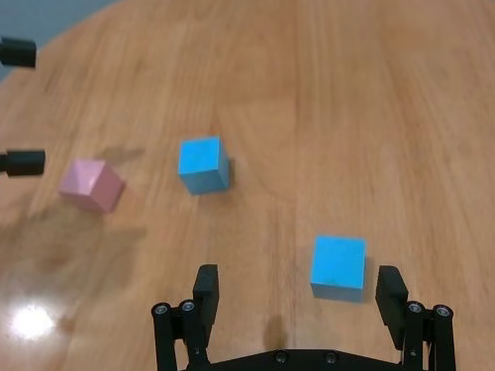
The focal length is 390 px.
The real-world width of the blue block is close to 3.1 cm.
